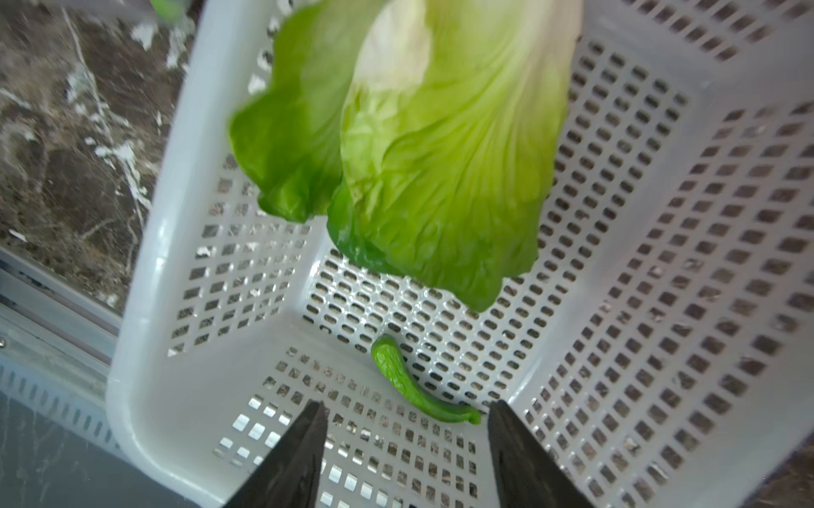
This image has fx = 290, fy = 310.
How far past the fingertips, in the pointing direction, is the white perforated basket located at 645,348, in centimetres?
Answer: 5.8 centimetres.
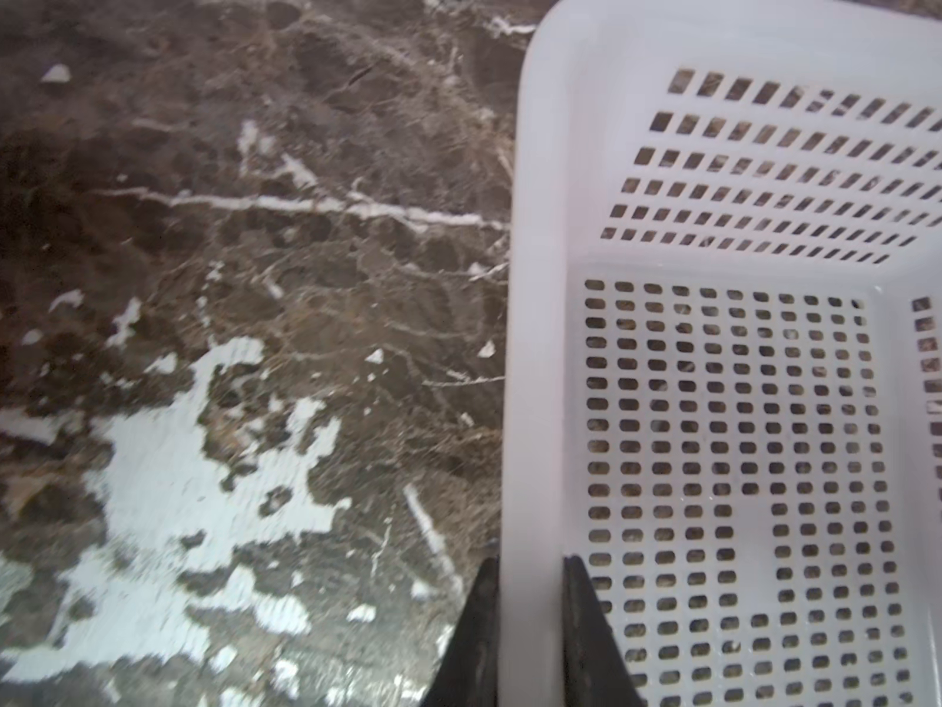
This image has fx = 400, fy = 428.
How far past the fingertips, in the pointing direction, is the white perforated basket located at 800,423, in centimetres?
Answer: 11.3 centimetres.
